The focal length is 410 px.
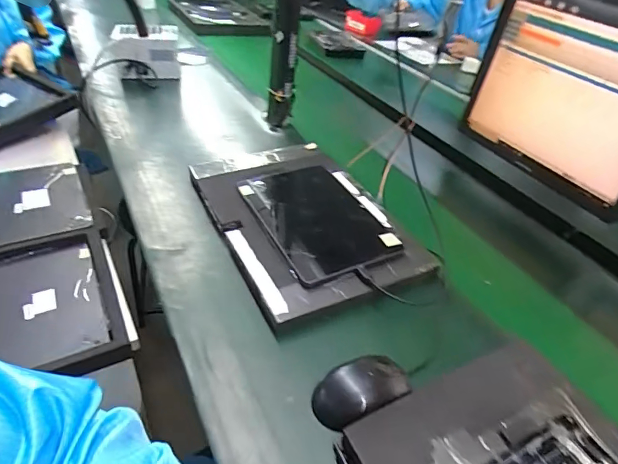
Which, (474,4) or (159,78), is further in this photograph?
(474,4)

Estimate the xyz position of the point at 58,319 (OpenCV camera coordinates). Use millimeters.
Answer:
(-366, 127, 605)

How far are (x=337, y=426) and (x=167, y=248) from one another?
0.350 meters

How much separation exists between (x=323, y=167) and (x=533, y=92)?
413 mm

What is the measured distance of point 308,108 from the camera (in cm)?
114.0

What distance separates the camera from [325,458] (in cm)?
40.8

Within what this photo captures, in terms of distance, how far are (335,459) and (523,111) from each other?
0.719 meters

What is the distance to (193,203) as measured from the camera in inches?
26.95

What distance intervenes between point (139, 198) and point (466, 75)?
124.5 centimetres

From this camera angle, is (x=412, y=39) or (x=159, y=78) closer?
(x=159, y=78)

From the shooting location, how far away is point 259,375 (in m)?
0.464

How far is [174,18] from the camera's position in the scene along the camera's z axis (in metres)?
1.329

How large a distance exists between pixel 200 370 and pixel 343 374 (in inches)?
6.16

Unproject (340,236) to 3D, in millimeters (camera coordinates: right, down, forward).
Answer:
(45, 7, 595)

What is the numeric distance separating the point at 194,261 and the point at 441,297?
0.343 meters

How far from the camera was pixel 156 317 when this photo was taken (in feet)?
4.111

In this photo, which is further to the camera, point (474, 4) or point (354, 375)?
point (474, 4)

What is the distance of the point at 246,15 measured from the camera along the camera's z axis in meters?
1.390

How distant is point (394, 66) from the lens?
5.325ft

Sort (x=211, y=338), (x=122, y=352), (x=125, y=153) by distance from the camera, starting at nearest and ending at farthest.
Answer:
(x=211, y=338) → (x=122, y=352) → (x=125, y=153)

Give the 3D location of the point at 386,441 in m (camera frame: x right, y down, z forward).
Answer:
(0.075, 0.202, 0.400)

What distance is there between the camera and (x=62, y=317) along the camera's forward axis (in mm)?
606

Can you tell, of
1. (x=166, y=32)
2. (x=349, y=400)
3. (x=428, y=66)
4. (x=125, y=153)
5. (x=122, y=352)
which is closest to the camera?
(x=349, y=400)
